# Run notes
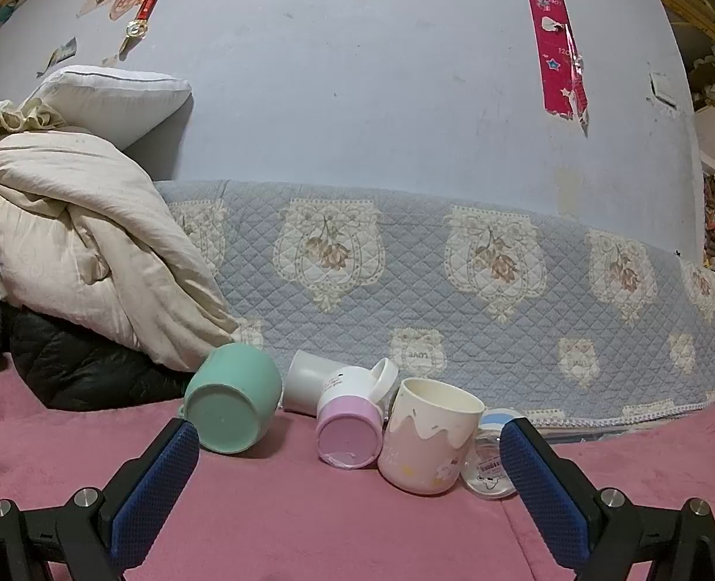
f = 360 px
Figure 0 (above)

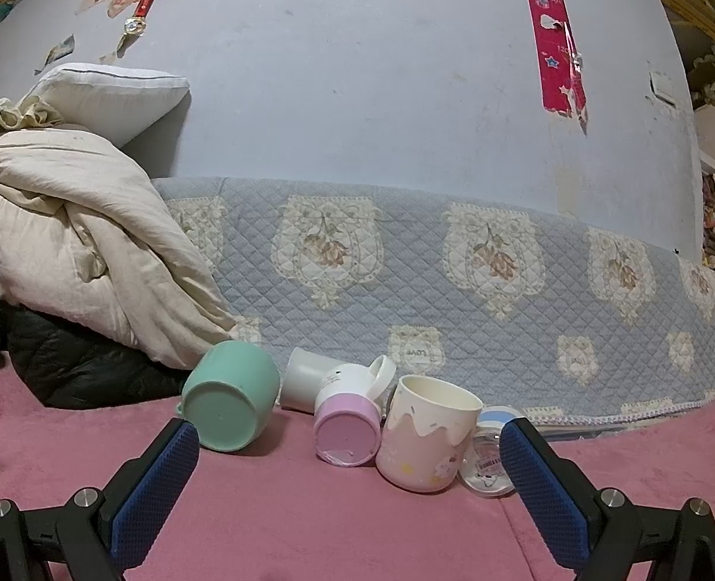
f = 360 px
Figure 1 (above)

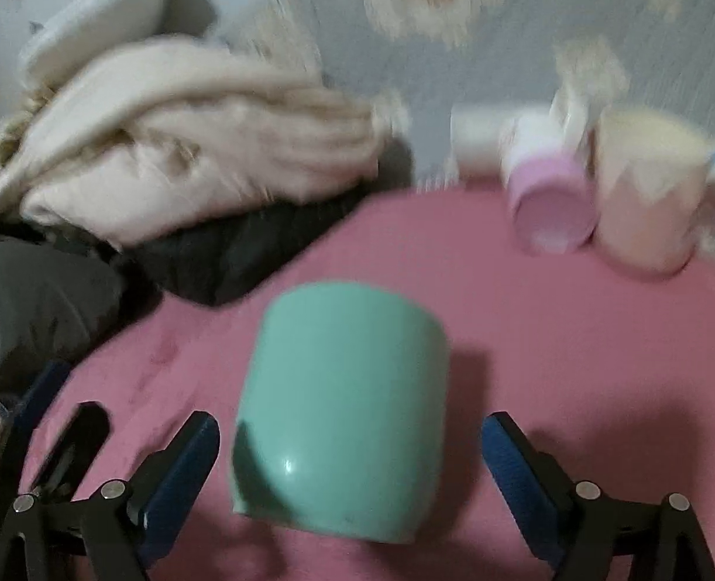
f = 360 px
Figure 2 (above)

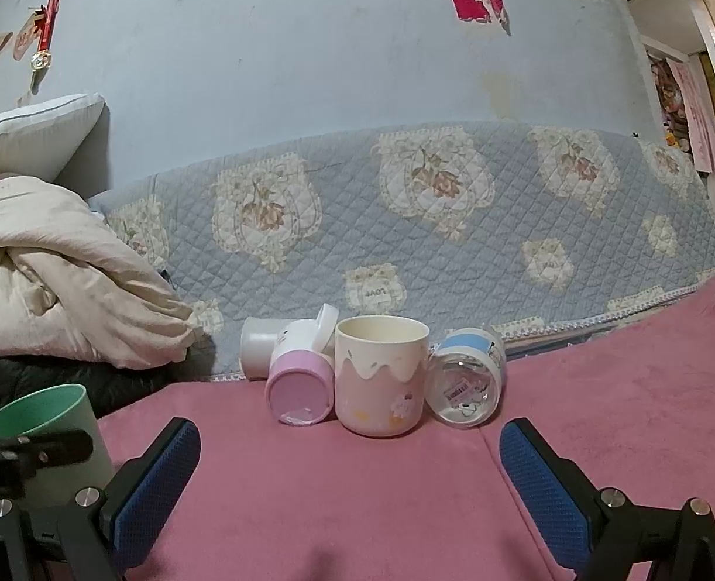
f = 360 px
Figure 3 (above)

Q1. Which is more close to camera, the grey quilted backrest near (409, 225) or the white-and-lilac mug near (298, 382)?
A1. the white-and-lilac mug

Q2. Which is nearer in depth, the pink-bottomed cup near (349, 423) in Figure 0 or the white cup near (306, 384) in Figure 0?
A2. the pink-bottomed cup

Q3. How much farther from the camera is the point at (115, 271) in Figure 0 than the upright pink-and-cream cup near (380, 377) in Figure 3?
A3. 76 mm

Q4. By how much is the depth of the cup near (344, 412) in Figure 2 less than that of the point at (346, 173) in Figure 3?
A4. 466 mm

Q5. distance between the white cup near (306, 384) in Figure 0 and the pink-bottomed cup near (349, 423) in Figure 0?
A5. 115 mm

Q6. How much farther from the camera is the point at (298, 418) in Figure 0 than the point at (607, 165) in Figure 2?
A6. 244 mm

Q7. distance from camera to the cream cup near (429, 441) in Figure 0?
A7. 281 mm

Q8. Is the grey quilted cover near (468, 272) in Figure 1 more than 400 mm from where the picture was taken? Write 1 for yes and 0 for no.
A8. 1

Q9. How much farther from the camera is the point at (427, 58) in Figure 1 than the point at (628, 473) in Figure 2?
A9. 567 mm

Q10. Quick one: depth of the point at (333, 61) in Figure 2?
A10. 460 mm

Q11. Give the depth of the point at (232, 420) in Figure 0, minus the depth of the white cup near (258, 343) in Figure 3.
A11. -125 mm

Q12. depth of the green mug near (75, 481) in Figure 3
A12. 131 mm

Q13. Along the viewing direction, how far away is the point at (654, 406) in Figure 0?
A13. 475 mm

